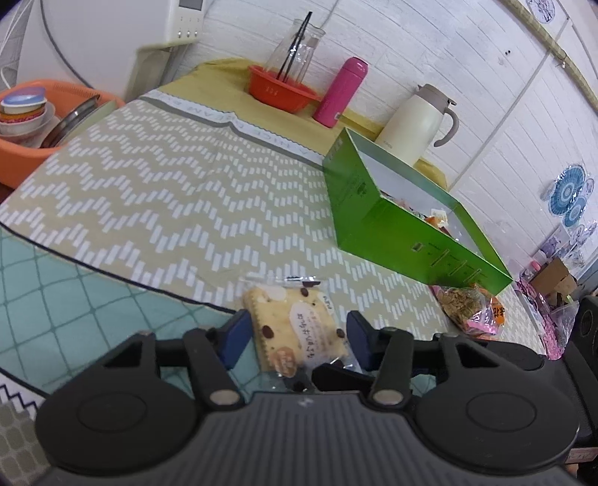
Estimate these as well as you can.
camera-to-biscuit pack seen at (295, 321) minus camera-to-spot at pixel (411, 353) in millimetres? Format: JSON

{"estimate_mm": 78}

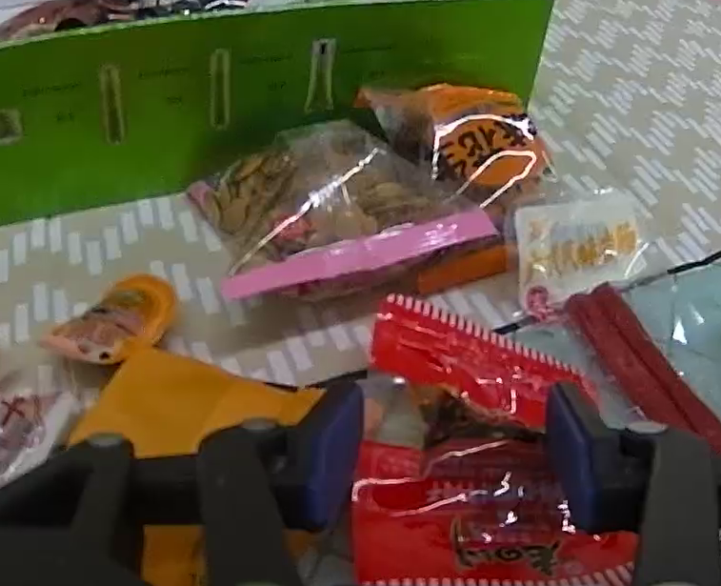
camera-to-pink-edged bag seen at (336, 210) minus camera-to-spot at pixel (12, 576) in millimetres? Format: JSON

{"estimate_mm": 135}

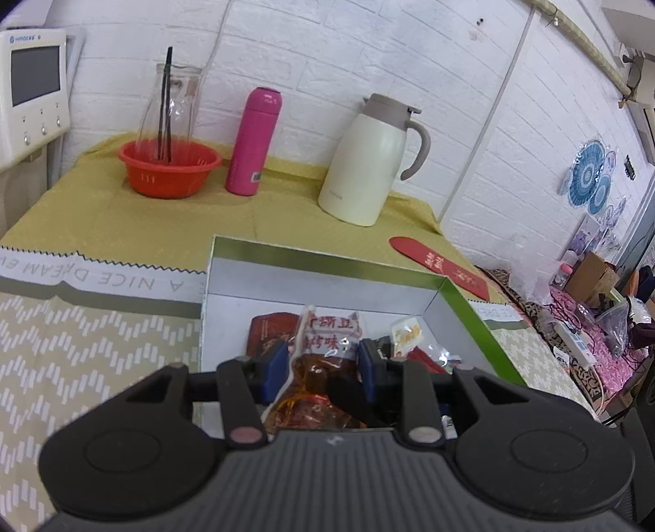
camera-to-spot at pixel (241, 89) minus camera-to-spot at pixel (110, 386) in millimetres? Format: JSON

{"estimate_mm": 320}

